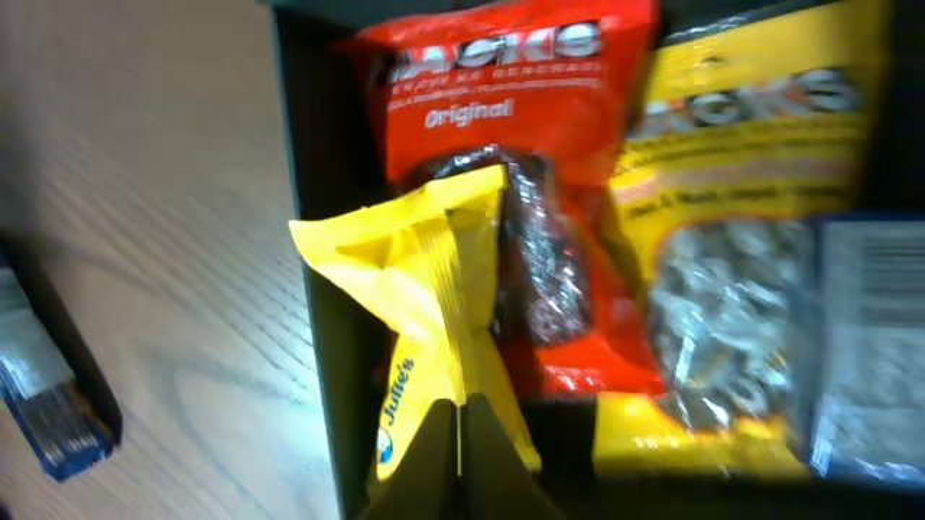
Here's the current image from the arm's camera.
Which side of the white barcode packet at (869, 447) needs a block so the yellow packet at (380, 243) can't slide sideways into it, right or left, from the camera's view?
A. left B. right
A.

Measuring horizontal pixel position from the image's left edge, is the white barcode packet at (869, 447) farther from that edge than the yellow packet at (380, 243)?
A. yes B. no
A.

